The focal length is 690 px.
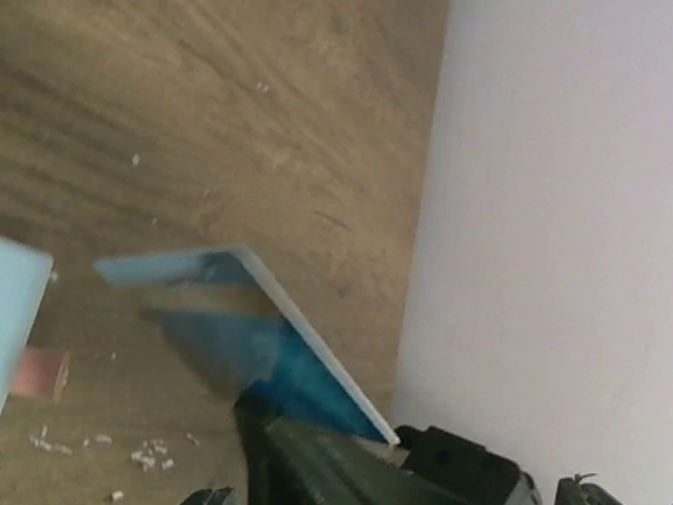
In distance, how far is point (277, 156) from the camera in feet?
1.633

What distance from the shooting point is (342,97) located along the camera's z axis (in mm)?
578

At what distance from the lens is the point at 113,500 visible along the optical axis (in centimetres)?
37.4

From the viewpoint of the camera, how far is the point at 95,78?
0.345 metres

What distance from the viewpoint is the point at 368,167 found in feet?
2.091

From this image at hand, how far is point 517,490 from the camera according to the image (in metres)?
0.214

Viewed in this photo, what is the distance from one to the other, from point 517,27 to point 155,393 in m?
0.639

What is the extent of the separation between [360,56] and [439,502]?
0.476 m

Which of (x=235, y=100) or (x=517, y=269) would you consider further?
(x=517, y=269)

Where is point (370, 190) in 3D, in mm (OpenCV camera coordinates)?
(33, -58, 645)

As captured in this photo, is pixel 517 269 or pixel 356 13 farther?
pixel 517 269

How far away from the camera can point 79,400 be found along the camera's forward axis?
0.350 metres

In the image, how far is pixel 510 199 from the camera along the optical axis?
779 mm

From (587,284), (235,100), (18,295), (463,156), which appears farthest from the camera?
(463,156)

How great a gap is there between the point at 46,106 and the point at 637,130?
2.047 ft

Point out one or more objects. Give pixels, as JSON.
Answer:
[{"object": "blue card", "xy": [256, 339]}]

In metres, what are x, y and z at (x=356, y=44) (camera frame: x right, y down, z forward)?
(0.018, -0.178, 0.595)

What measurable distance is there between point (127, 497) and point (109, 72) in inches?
8.90
